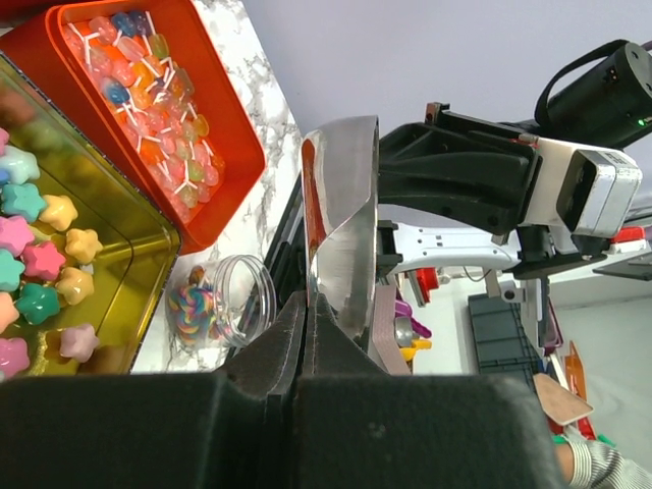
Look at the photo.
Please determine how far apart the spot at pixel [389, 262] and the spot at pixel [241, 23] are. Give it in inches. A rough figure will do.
17 inches
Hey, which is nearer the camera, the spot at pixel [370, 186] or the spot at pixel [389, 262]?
the spot at pixel [370, 186]
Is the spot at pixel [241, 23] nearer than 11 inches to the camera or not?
no
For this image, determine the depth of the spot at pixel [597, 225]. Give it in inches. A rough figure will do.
9 inches
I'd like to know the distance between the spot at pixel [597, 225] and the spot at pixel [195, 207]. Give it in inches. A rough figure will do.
13 inches
